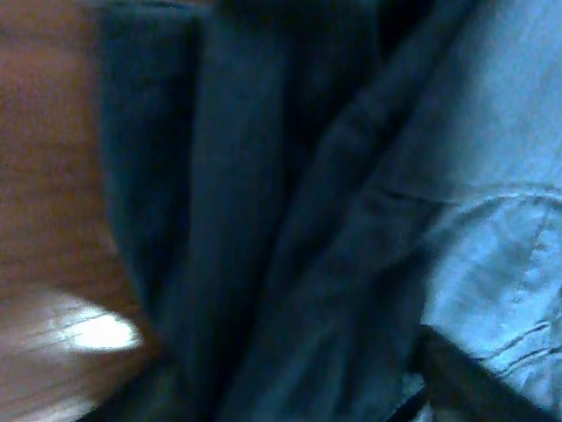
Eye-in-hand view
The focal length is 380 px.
> What's the camera depth reading for the spot at pixel (66, 232) (centimetres)? Reply in plain English.
It's roughly 7.6 cm from the lens.
> From this vantage point, how far off is the spot at pixel (410, 385) (centimetres)? Reply in plain English.
Looks like 8.5 cm.
> Depth to the spot at pixel (196, 171), please. Give it in centimetres. Reply in plain English.
The depth is 8.0 cm.
> What distance is the spot at pixel (276, 49) from the camera at (centimetres)? Reply in plain English.
Around 8.1 cm.
> how far away is the spot at pixel (196, 171) from the spot at pixel (208, 116)
Give it in centimetres. Reply in plain English.
Straight line: 1.1 cm.
> I want to know how far the spot at pixel (208, 116) is from the camera. Give it in centimetres. Reply in plain English.
It's roughly 7.8 cm from the lens.
